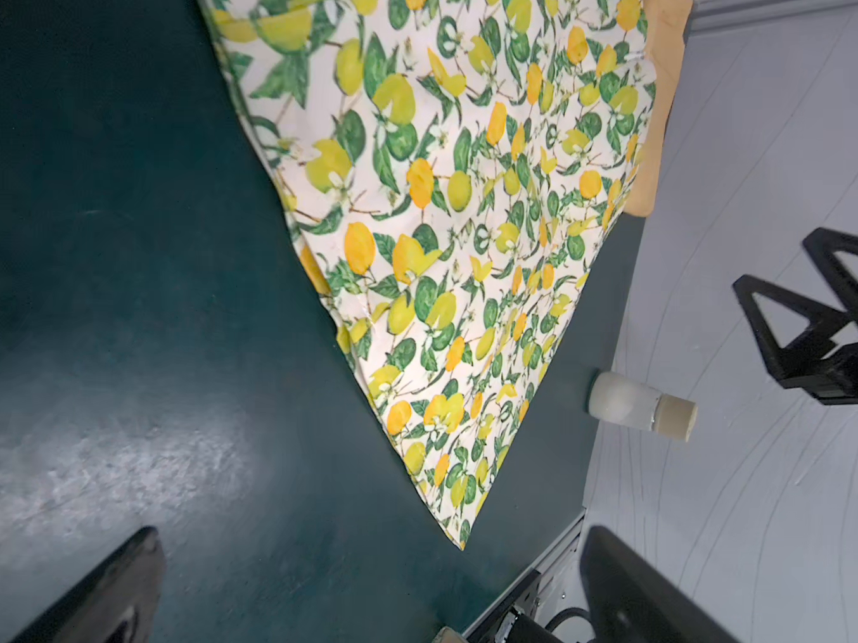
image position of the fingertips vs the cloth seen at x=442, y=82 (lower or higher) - Lower
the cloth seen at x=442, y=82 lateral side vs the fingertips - Right
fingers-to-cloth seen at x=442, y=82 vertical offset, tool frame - 8.9 centimeters up
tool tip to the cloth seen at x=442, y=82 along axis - 18.1 centimeters
